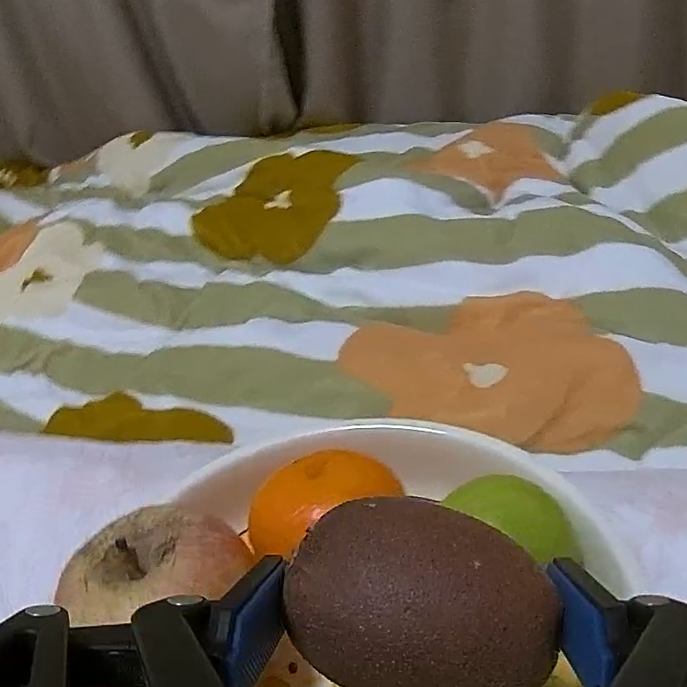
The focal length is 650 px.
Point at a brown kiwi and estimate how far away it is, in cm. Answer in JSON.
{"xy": [422, 603], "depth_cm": 11.3}
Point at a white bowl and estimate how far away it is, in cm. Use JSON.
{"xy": [566, 490], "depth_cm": 21.8}
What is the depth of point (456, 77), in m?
1.093
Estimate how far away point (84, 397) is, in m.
0.658
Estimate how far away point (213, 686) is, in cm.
7.1
